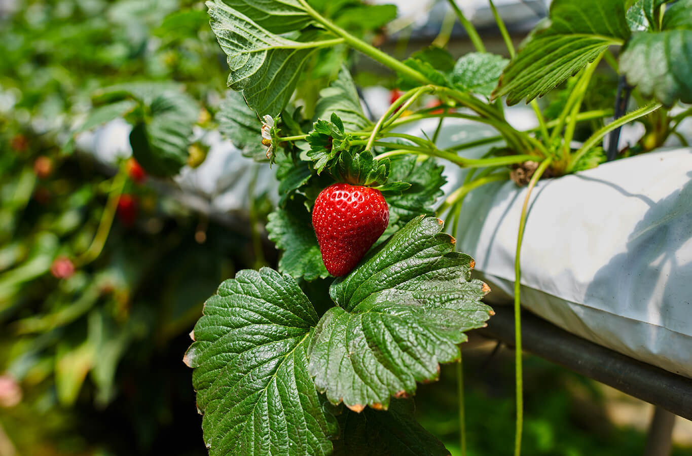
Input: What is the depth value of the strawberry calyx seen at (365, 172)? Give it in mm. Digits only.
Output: 249
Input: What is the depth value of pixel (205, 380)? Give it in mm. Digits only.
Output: 258
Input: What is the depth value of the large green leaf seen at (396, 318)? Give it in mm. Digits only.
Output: 227
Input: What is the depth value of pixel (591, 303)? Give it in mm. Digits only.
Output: 255
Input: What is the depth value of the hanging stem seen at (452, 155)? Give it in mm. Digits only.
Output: 302
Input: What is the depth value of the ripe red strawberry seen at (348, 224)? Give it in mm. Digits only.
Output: 245
